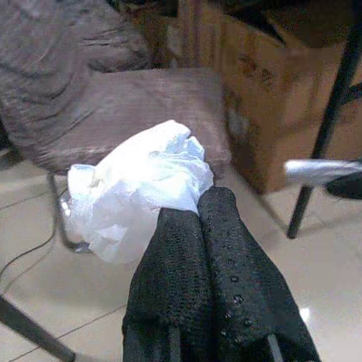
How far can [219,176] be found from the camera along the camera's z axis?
2.098ft

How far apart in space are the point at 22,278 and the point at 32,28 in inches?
25.69

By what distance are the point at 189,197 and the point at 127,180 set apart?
0.02 m

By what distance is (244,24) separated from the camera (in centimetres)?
81.5

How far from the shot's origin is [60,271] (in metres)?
0.87

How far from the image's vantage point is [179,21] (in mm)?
1112

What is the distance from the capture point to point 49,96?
66.0 centimetres

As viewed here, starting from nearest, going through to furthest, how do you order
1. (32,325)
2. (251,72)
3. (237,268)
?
(237,268), (32,325), (251,72)

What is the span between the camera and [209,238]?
0.236 feet

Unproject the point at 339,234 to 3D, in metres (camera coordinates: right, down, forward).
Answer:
(0.463, 0.158, 0.924)

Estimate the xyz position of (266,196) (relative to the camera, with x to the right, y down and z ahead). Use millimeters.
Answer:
(280, 51, 1026)

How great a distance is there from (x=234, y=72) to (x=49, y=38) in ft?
1.67

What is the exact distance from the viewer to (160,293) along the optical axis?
0.06 meters

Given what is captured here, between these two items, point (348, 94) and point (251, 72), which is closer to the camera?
point (348, 94)

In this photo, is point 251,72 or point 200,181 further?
point 251,72

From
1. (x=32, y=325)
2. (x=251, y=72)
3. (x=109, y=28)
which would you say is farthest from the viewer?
(x=109, y=28)

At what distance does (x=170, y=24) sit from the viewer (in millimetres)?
1222

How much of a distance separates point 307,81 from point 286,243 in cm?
45.1

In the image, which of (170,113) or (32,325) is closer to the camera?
(32,325)

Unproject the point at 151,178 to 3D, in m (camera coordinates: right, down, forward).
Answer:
(-0.009, -0.001, 0.101)

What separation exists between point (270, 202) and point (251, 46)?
1.560 ft

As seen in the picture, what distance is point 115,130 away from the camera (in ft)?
2.18

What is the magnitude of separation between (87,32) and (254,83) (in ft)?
1.94
